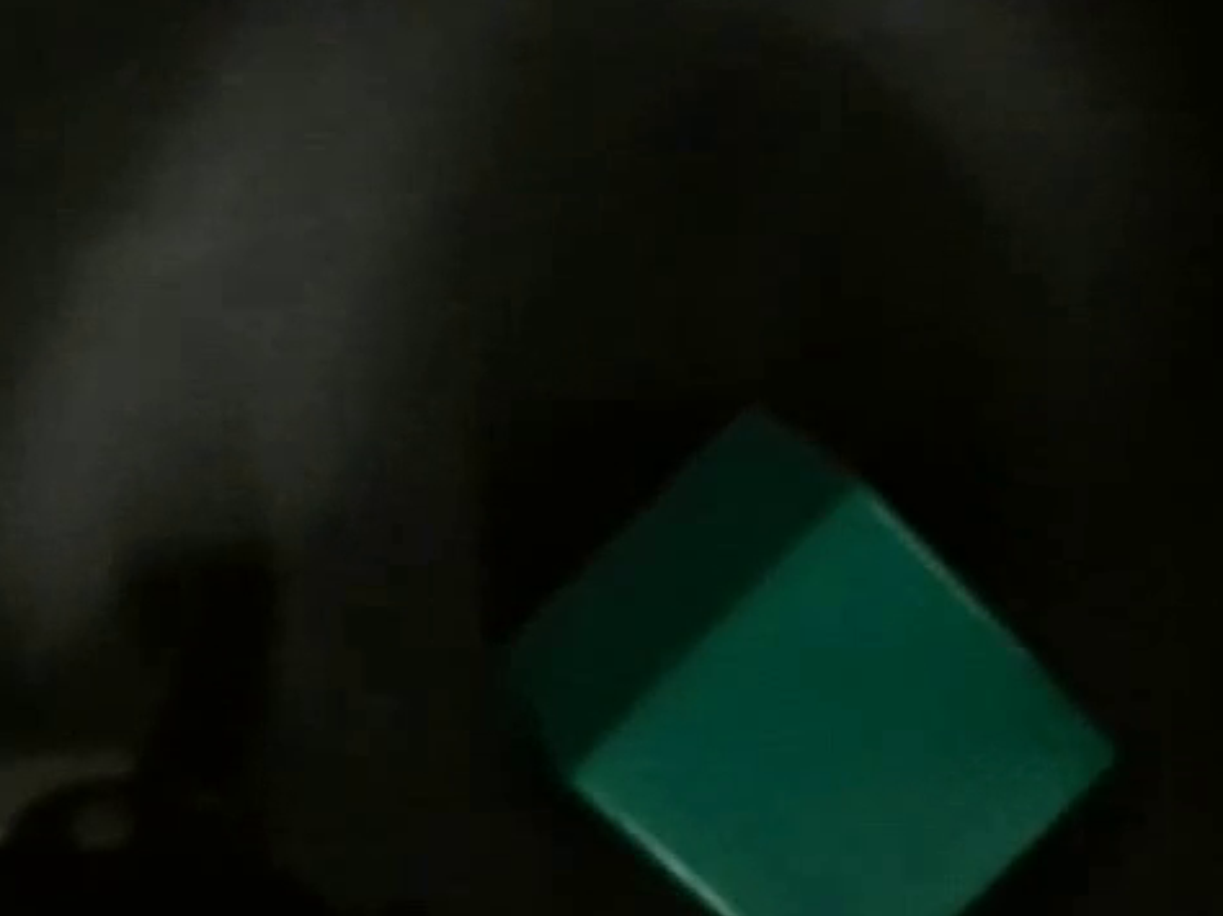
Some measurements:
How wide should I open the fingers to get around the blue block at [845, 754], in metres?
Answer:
0.038 m
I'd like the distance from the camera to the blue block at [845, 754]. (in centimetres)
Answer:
13.9 cm
